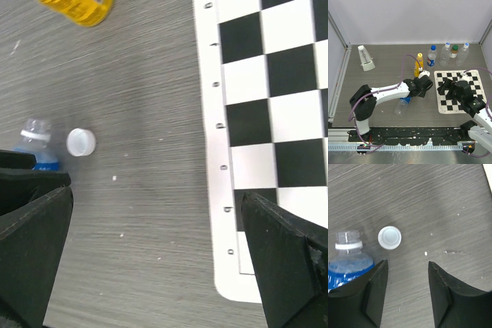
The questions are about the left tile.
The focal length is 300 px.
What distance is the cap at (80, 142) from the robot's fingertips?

Around 20.2 cm to the cap at (80, 142).

